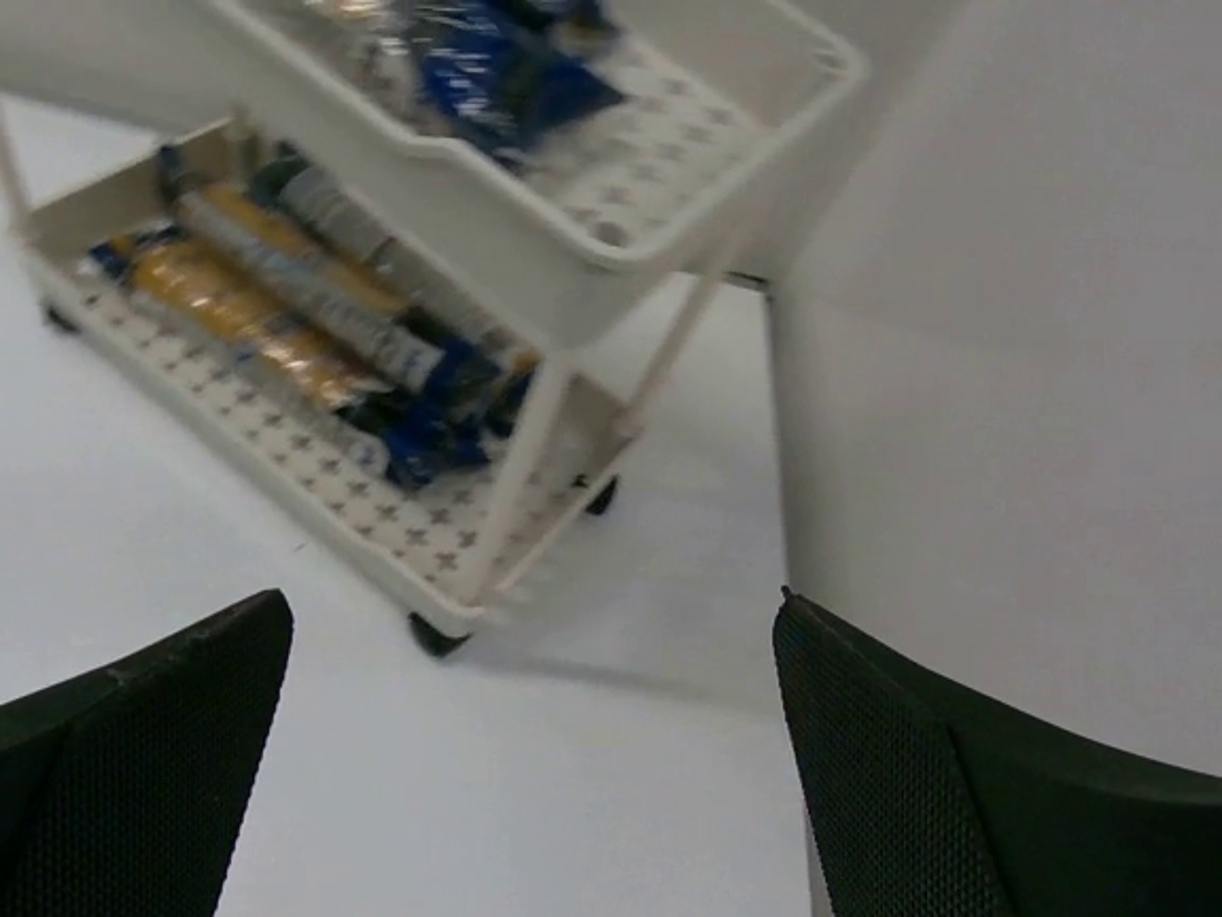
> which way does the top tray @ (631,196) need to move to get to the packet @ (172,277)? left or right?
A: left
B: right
A
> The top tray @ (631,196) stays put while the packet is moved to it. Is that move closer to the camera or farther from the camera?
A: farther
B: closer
B
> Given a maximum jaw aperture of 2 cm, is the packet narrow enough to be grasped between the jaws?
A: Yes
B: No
B
